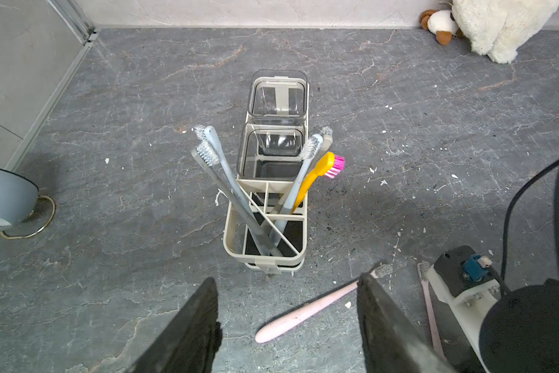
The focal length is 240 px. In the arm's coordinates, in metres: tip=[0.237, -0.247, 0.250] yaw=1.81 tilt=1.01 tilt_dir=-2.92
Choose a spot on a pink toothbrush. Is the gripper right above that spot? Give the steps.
Pink toothbrush: at (301, 317)
Spot straight below the gripper: (284, 305)
Gap right in the image ≈ 0.021 m
Gap up in the image ≈ -0.011 m
Image right, in the arm's axes = (cos(yaw), sin(yaw)) = (cos(1.81), sin(1.81)) = (-0.237, 0.972)
Image up, in the arm's axes = (-sin(yaw), cos(yaw)) = (-0.972, -0.237)
Move = gap right × image right + gap up × image up = 0.021 × (-0.237, 0.972) + (-0.011) × (-0.972, -0.237) = (0.006, 0.023) m
New position = tip + move = (0.237, -0.247) + (0.006, 0.023) = (0.243, -0.224) m
Distance to move = √(0.006² + 0.023²) = 0.024 m
Lined up (within 0.02 m)? 0.024 ≥ 0.02, so no
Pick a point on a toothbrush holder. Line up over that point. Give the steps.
Toothbrush holder: at (227, 228)
Spot straight below the gripper: (284, 305)
Gap right in the image ≈ -0.056 m
Gap up in the image ≈ 0.059 m
Image right, in the arm's axes = (cos(yaw), sin(yaw)) = (cos(1.81), sin(1.81)) = (-0.237, 0.972)
Image up, in the arm's axes = (-sin(yaw), cos(yaw)) = (-0.972, -0.237)
Move = gap right × image right + gap up × image up = -0.056 × (-0.237, 0.972) + 0.059 × (-0.972, -0.237) = (-0.044, -0.068) m
New position = tip + move = (0.237, -0.247) + (-0.044, -0.068) = (0.193, -0.315) m
Distance to move = √((-0.044)² + (-0.068)²) = 0.081 m
Lined up to begin with (within 0.02 m)? 0.081 ≥ 0.02, so no
